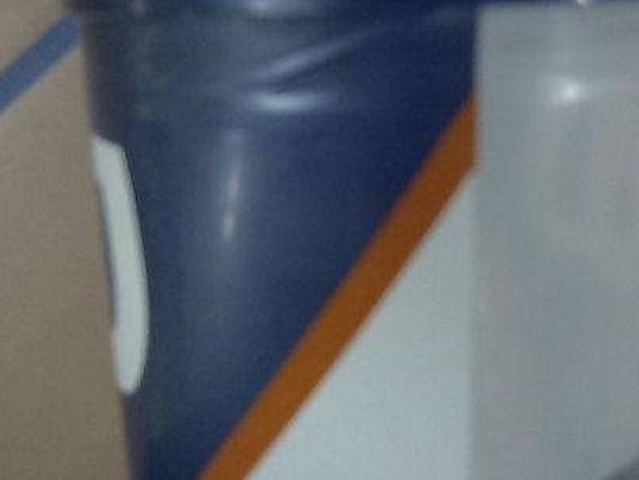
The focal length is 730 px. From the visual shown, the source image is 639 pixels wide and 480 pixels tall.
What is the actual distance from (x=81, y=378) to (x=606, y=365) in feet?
0.598

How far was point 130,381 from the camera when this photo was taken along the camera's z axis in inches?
6.24

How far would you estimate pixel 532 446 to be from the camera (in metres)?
0.123

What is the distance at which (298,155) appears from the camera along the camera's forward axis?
0.111m

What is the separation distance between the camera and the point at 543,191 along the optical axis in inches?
4.74

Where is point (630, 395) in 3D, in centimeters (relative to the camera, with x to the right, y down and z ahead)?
(7.4, 3.7, 17.6)

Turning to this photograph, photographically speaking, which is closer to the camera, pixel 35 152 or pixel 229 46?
pixel 229 46

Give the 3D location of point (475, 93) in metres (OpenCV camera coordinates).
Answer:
(0.024, -0.022, 0.111)

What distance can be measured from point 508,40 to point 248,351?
65 mm

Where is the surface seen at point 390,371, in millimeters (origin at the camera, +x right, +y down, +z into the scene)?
(11, 21, 116)

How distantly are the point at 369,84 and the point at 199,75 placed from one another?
0.029 metres

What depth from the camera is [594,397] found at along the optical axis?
0.442 feet

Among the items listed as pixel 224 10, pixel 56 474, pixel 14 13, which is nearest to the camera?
pixel 224 10

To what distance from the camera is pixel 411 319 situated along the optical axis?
0.377ft

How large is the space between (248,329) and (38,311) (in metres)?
0.158

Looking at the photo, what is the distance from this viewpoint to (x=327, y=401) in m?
0.117

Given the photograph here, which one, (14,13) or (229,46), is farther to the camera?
(14,13)

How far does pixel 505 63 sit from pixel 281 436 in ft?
0.226

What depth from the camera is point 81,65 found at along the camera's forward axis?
0.242 metres

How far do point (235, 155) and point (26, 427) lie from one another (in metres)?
0.185

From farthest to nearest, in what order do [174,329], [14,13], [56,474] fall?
[56,474]
[14,13]
[174,329]

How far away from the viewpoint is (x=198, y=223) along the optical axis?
0.123 metres
